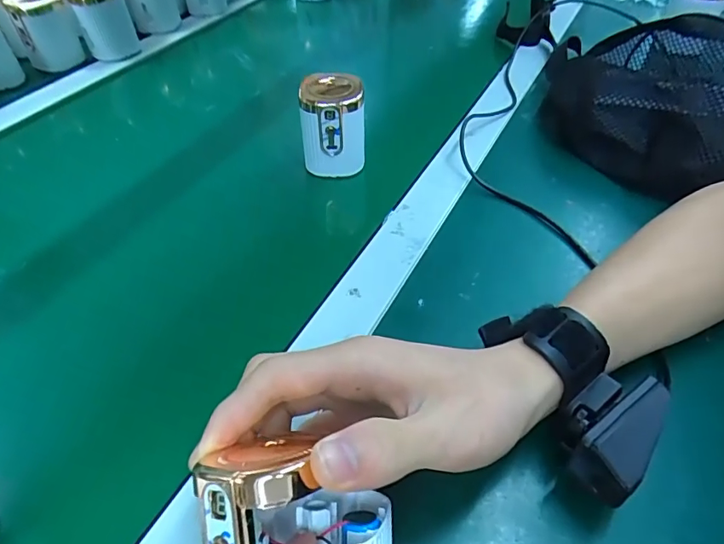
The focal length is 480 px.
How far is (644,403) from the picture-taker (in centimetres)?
24.6

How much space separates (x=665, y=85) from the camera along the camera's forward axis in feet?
1.36

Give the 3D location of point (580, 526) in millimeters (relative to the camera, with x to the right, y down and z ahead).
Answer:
(110, 128, 244)

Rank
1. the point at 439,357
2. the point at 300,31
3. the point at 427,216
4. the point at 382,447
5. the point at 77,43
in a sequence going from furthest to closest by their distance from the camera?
1. the point at 300,31
2. the point at 77,43
3. the point at 427,216
4. the point at 439,357
5. the point at 382,447

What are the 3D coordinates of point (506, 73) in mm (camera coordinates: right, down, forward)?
(167, -229, 561)

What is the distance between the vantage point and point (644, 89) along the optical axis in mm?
416

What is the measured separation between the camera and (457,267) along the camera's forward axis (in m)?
0.36

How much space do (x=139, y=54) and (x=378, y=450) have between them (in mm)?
619

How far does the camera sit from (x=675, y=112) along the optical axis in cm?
41.0

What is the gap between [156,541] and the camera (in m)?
0.23

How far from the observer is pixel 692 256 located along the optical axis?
11.05 inches

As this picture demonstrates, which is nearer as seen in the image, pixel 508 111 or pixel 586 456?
pixel 586 456

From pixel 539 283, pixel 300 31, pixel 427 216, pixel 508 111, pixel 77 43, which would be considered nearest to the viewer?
pixel 539 283

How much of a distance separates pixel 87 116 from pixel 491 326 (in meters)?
0.58

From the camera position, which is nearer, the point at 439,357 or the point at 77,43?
the point at 439,357

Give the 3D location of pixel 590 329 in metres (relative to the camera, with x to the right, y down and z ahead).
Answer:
(0.115, 0.029, 0.244)

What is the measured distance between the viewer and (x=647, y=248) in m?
0.29

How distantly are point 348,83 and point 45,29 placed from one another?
1.273ft

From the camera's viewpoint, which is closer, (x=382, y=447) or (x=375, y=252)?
(x=382, y=447)

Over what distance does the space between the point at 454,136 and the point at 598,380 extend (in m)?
0.29

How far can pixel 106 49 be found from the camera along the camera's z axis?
0.59 meters

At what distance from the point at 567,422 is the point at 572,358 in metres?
0.03

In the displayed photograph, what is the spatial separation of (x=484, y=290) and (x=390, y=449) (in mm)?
196
